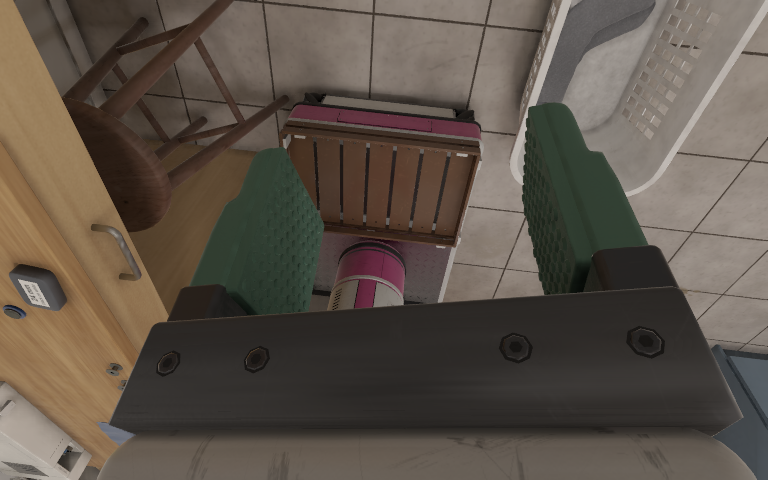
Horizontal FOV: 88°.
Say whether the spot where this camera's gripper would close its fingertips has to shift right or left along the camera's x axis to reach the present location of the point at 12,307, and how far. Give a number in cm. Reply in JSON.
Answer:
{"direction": "left", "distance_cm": 52.9}

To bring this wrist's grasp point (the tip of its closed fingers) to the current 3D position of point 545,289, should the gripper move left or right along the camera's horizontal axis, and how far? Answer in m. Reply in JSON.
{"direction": "right", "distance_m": 0.036}

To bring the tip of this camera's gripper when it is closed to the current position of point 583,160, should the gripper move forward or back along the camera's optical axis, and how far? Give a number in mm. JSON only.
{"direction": "back", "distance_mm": 39}

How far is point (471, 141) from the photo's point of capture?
102.7cm

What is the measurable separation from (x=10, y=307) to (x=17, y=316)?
1.7cm

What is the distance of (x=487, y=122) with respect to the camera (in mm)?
1257

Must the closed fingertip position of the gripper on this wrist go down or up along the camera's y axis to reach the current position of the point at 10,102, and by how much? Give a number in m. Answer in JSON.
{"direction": "up", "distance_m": 0.121}

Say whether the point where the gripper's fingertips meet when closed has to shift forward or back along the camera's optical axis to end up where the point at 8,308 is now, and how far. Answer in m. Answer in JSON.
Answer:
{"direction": "forward", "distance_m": 0.432}

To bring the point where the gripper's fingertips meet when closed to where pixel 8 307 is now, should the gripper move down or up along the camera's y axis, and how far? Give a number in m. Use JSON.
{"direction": "down", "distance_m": 0.116}

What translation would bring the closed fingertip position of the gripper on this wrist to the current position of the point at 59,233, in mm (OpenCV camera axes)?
(-402, 13, 355)

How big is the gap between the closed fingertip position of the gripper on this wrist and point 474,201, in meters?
1.380

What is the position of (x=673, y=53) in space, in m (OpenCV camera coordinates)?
(0.705, -0.454, 0.973)

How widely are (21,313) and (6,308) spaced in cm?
1.9

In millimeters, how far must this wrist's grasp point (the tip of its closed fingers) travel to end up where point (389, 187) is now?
1035

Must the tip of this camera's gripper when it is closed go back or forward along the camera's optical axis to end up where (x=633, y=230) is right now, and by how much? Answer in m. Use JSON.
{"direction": "back", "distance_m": 0.053}

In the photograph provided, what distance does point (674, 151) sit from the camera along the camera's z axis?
38.52 inches

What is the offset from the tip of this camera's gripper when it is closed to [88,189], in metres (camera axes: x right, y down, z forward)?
(-0.400, -0.046, 0.400)

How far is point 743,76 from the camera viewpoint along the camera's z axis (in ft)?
3.601

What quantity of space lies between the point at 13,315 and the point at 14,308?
0.015m

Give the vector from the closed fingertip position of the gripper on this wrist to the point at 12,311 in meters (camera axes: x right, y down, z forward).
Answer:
(-0.530, 0.121, 0.432)
